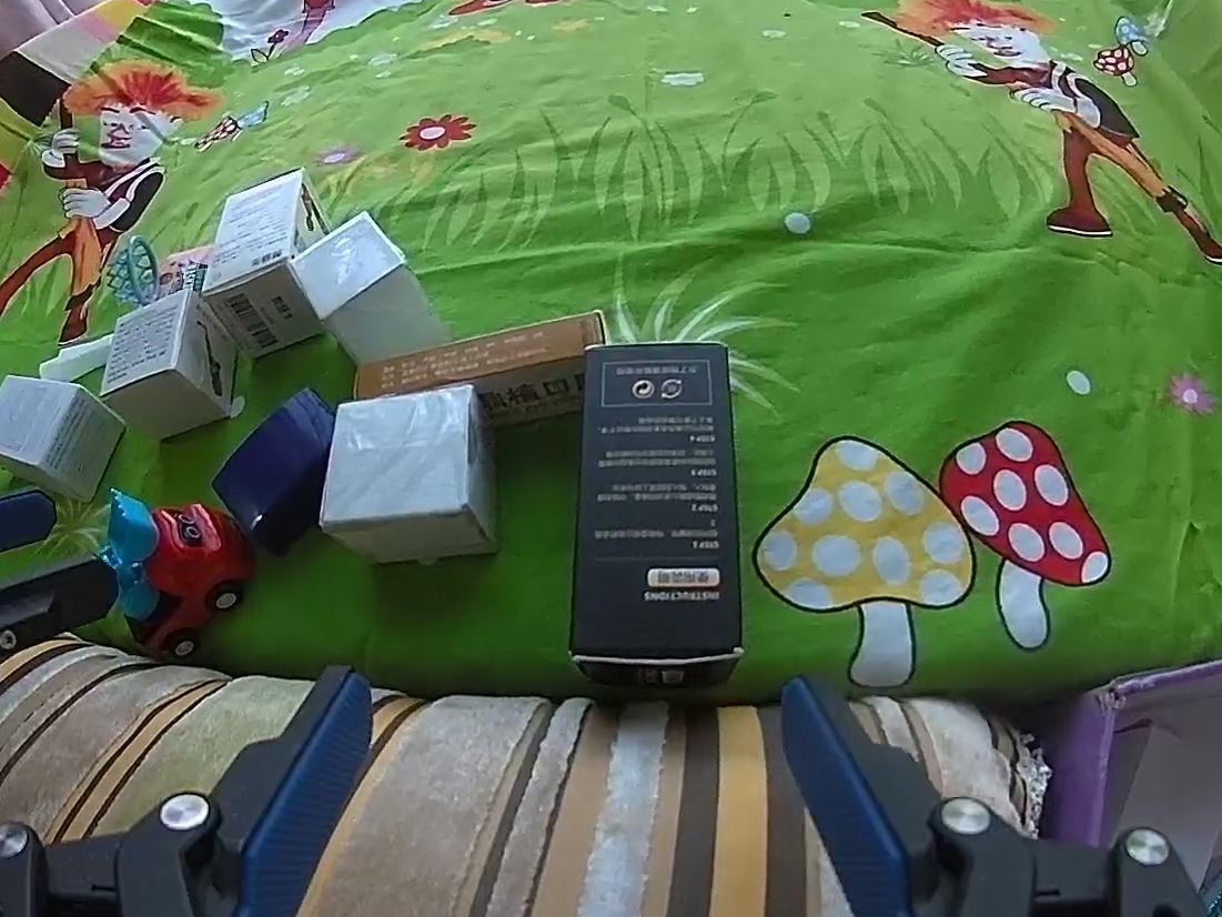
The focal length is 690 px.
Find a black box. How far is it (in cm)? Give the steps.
Position in the image: (658, 503)
Opposite edges: (577, 516), (737, 516)
Size in pixels = 737 − 577 = 160 px
True size ≈ 3.7 cm
Distance from the camera = focal length × true size ÷ size in pixels = 690 × 3.7 ÷ 160 = 16.0 cm
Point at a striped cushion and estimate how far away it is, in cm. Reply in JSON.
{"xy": [569, 914], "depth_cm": 10.5}
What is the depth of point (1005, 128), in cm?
25.0
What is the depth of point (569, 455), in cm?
21.4
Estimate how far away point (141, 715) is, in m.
0.157
